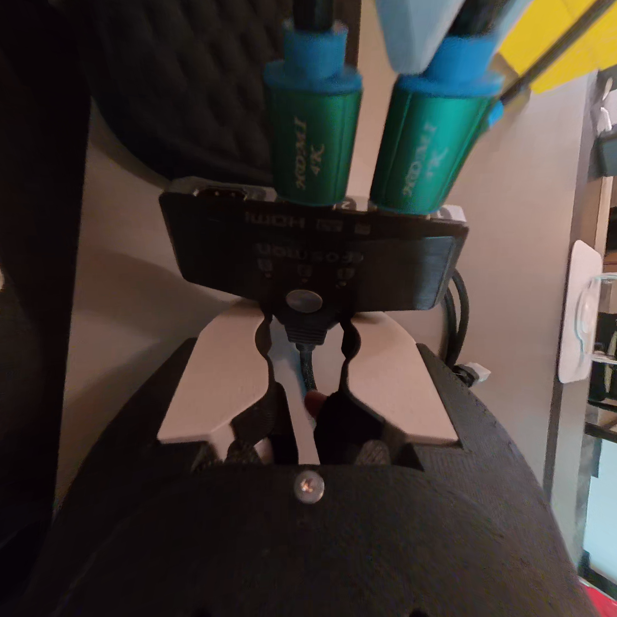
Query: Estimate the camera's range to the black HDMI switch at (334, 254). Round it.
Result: Looking through the camera, the black HDMI switch at (334, 254) is about 3 in away.
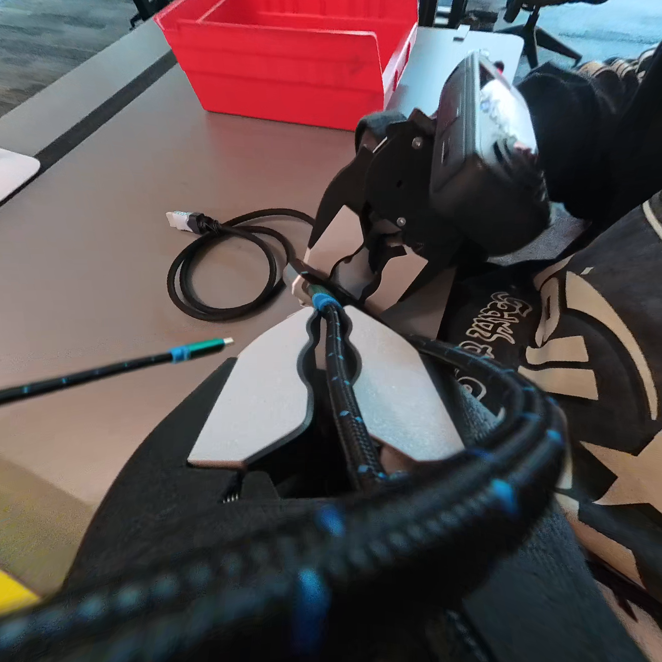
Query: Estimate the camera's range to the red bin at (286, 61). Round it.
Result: Looking through the camera, the red bin at (286, 61) is about 13 in away.
